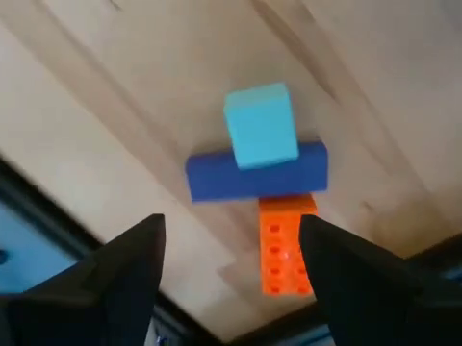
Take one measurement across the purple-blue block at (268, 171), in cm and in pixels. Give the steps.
Physical span ≈ 7.2 cm
Endpoints: (188, 180), (327, 166)
Span in pixels = √((327 − 188)² + (180 − 166)²) = 140 px
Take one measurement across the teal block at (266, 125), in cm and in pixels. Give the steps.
Physical span ≈ 2.9 cm
Endpoints: (229, 133), (292, 120)
Span in pixels = √((292 − 229)² + (133 − 120)²) = 64 px
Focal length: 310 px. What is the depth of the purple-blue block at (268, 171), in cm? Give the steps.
Depth = focal length × physical span ÷ span in pixels = 310 × 7.2 ÷ 140 = 15.9 cm
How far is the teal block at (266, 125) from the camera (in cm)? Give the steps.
Depth = focal length × physical span ÷ span in pixels = 310 × 2.9 ÷ 64 = 14.0 cm
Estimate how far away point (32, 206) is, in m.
0.195
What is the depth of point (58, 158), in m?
0.192
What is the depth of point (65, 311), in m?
0.044
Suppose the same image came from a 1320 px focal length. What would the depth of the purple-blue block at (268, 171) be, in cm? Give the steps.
Depth = focal length × physical span ÷ span in pixels = 1320 × 7.2 ÷ 140 = 67.9 cm
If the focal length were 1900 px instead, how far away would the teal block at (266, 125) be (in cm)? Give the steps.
Depth = focal length × physical span ÷ span in pixels = 1900 × 2.9 ÷ 64 = 86.1 cm
